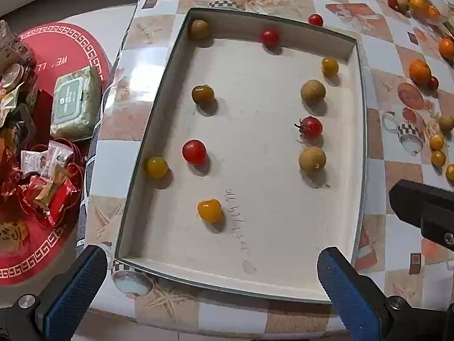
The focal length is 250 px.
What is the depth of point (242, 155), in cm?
24.5
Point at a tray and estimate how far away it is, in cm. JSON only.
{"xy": [282, 215], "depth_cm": 23.1}
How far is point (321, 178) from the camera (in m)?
0.236
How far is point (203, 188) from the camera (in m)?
0.241
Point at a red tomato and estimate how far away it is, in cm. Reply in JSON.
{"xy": [193, 152], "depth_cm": 23.0}
